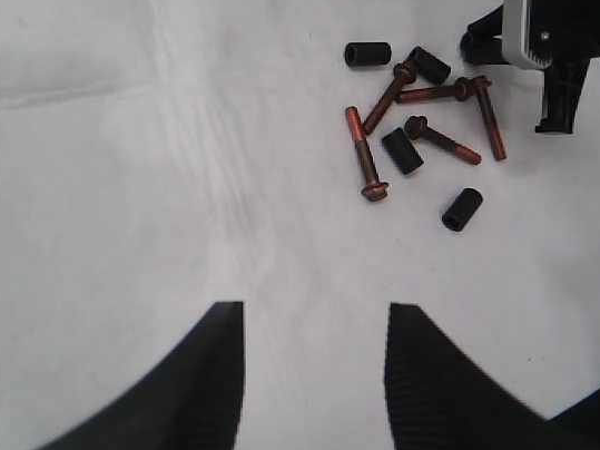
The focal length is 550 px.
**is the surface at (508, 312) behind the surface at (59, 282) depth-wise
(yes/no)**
Yes.

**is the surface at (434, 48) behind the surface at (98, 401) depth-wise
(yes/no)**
Yes.

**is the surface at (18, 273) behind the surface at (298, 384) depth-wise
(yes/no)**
No.

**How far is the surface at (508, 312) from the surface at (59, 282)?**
About 0.315 m.

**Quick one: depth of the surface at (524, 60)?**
About 0.304 m.

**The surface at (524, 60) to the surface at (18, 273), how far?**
About 0.300 m.

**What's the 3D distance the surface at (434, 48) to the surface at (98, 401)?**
About 0.362 m.

